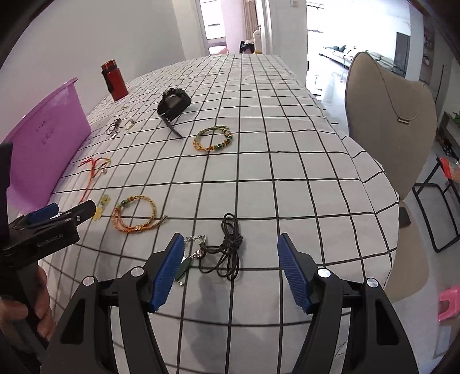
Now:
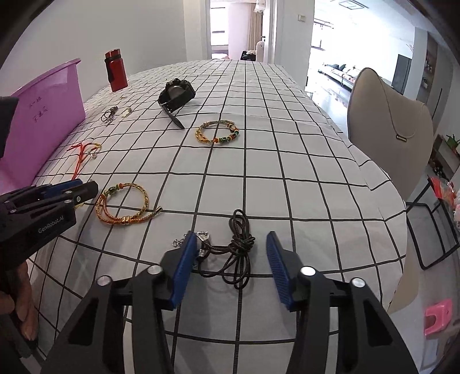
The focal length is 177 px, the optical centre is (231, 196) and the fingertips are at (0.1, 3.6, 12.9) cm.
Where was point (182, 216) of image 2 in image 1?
[184, 222]
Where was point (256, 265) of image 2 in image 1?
[245, 260]
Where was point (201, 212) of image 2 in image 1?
[200, 217]
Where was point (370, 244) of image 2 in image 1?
[357, 239]
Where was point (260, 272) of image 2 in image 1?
[249, 266]
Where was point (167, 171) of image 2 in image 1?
[170, 182]
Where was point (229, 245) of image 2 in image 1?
[220, 245]
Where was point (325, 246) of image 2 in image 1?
[311, 241]
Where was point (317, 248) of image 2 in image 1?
[301, 244]
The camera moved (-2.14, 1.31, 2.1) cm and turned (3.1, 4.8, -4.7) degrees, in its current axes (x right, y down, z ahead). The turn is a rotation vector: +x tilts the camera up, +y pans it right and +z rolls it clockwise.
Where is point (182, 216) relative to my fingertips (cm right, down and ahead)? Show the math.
In image 1: (184, 222)
Lens distortion: small
With the camera's turn undone = (184, 222) rotated by (-3.1, -4.8, 4.7) degrees = (165, 228)
Shift in x = 165 - 182 = -17 px
Pixels from centre = 165 - 231 = -66 px
Depth = (focal length × move right - pixels from centre × move ahead) / shift = (177 × (-2.14) - (-66) × 2.1) / (-17) = (-378.78 - (-138.6)) / (-17) = -240.18 / (-17) = 14.1 cm
Right of the camera = (x - centre x) × depth / focal length = (182 - 231) × 14.1 / 177 = -3.9 cm
Down from the camera = (y - centre y) × depth / focal length = (216 - 196) × 14.1 / 177 = 1.6 cm
Offset = (right, down, depth) - fingertips = (-3.9, 1.6, 14.1) - (0.1, 3.6, 12.9) = (-4.0, -2.0, 1.2) cm
Between the fingers? no
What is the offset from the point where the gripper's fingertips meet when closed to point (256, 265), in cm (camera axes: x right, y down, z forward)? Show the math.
In image 1: (245, 260)
Lens distortion: small
With the camera's turn undone = (245, 260) rotated by (-3.1, -4.8, 4.7) degrees = (225, 271)
Shift in x = 225 - 256 = -31 px
Pixels from centre = 225 - 231 = -6 px
Depth = (focal length × move right - pixels from centre × move ahead) / shift = (177 × (-2.14) - (-6) × 2.1) / (-31) = (-378.78 - (-12.6)) / (-31) = -366.18 / (-31) = 11.8 cm
Right of the camera ≈ 1.8 cm
Down from the camera ≈ 4.9 cm
Offset = (right, down, depth) - fingertips = (1.8, 4.9, 11.8) - (0.1, 3.6, 12.9) = (1.7, 1.3, -1.1) cm
Between the fingers? yes
